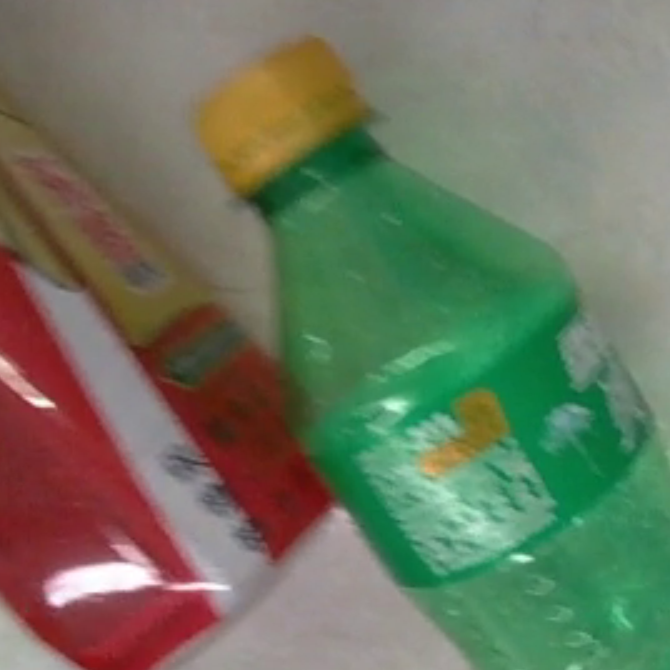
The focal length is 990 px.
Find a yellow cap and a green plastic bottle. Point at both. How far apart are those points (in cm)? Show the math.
Yellow cap: pixel (283, 108), depth ≈ 16.5 cm
Green plastic bottle: pixel (503, 493), depth ≈ 16.7 cm
Difference in the image plane ≈ 7.5 cm
Depth difference = 16.7 - 16.5 = 0.2 cm
Straight-line distance = √(difference in the image plane² + depth difference²) = √(7.5² + 0.2²) = 7.5 cm
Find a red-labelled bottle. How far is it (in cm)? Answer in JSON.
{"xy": [68, 433], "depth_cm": 17.0}
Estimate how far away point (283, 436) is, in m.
0.195
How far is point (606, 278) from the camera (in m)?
0.212
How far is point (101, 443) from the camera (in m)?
0.171
